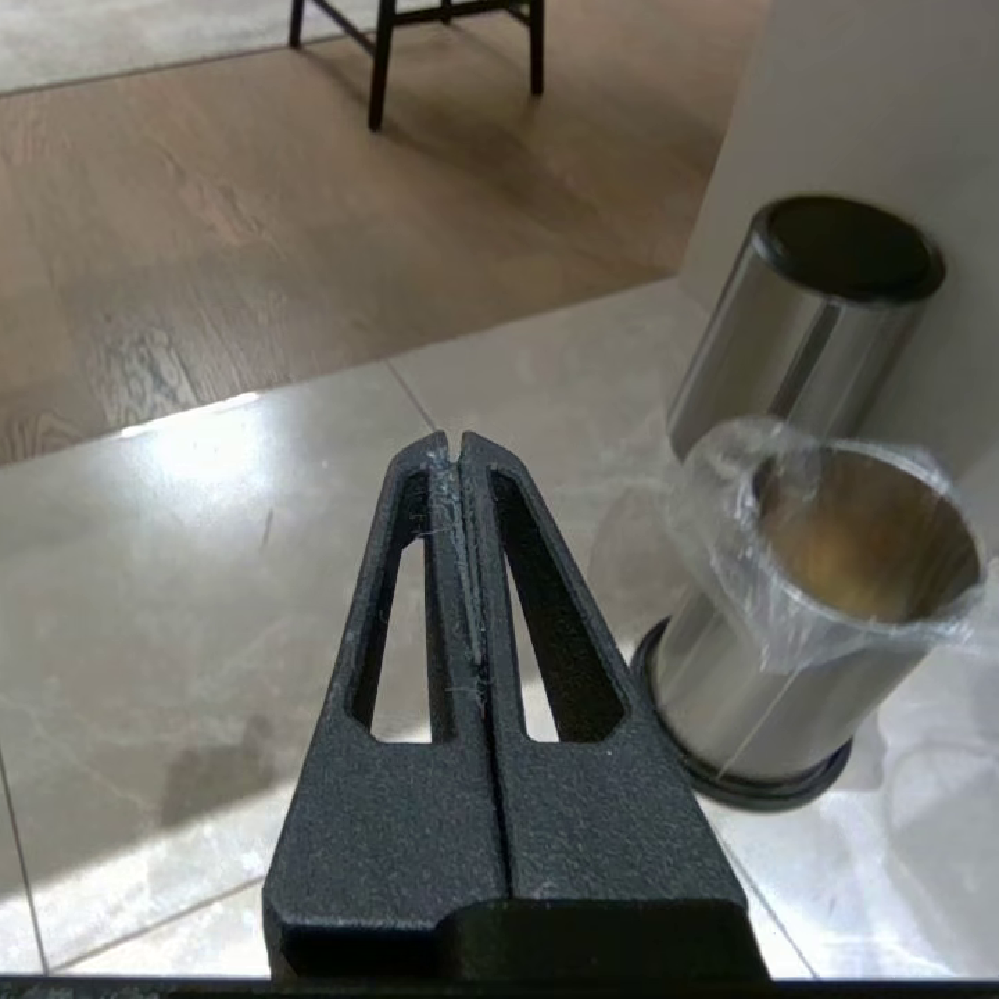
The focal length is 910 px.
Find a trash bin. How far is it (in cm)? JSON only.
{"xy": [835, 279], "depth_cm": 93.1}
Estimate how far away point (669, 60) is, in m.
2.022
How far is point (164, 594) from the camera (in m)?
1.025
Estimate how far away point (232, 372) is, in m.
1.286
